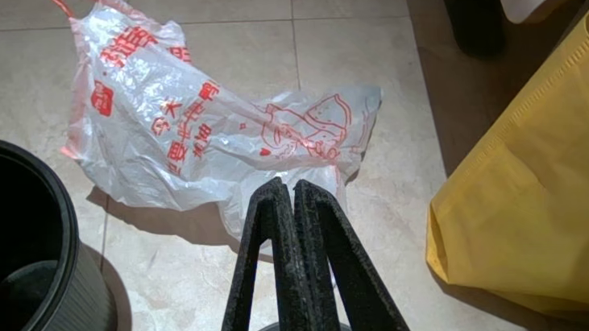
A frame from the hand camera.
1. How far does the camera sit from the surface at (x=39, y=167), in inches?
19.5 inches.
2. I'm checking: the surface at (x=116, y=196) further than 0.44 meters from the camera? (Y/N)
Y.
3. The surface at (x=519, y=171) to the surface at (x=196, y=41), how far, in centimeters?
56.9 centimeters.
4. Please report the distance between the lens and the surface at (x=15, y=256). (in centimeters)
66.4 centimeters.
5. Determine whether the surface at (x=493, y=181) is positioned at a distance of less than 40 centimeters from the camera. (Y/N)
N.
